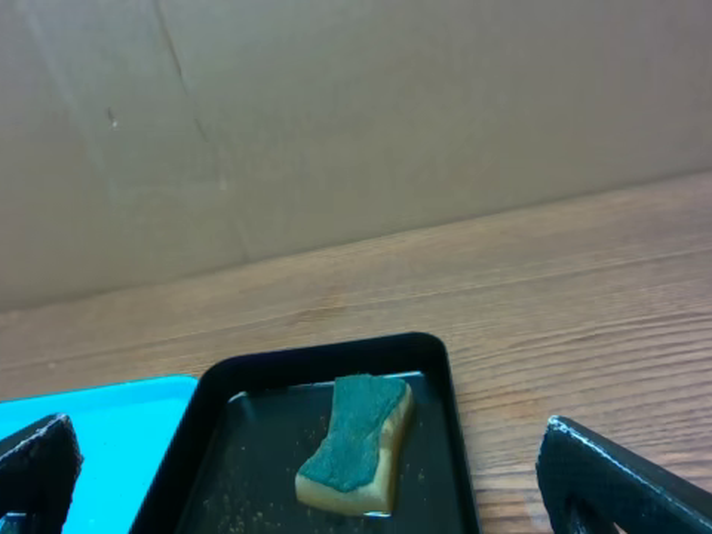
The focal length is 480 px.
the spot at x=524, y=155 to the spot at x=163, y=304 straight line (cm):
48
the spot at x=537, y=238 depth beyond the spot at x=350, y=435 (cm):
25
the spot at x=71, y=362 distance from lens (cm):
51
